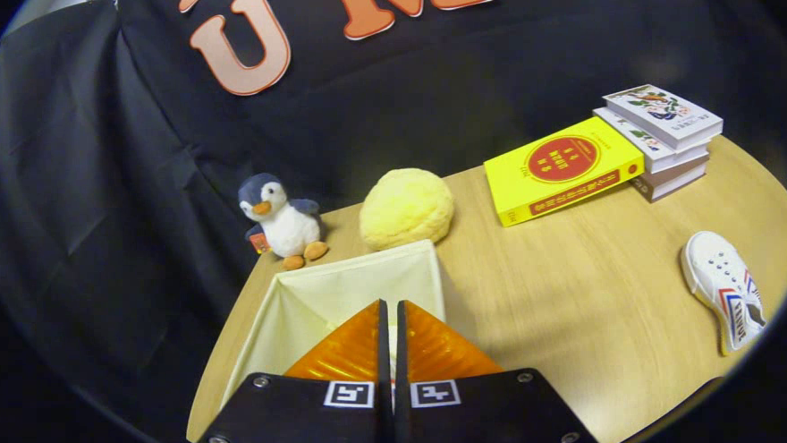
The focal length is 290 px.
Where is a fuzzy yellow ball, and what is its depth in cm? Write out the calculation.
Pixel: (410, 208)
Edge pixels: (359, 213), (453, 200)
Apparent span = sqrt((453 - 359)**2 + (213 - 200)**2) = 95 px
True span ~ 15.0 cm
Distance from the camera = focal length * true span / apparent span = 290 * 15.0 / 95 = 45.8 cm
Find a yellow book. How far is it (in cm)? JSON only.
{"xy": [553, 173], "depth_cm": 42.9}
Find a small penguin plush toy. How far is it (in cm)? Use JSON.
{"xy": [286, 217], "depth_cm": 56.1}
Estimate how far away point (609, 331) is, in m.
0.21
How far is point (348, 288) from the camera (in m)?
0.30
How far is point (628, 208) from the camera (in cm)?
34.9
